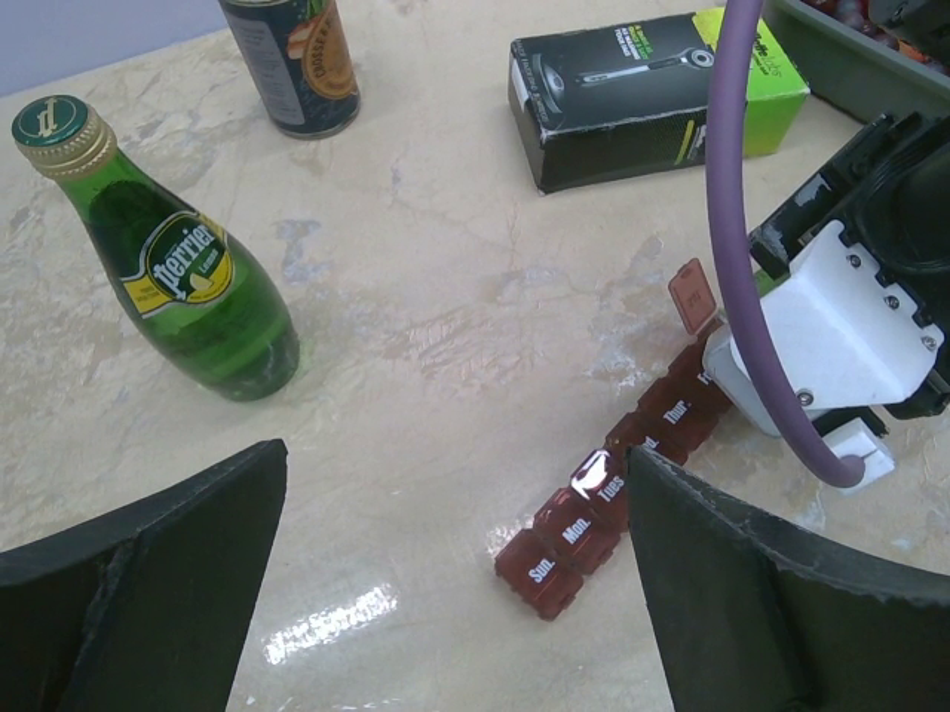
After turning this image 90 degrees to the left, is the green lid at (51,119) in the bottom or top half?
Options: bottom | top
bottom
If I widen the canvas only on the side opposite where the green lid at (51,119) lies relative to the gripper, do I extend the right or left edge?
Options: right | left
right
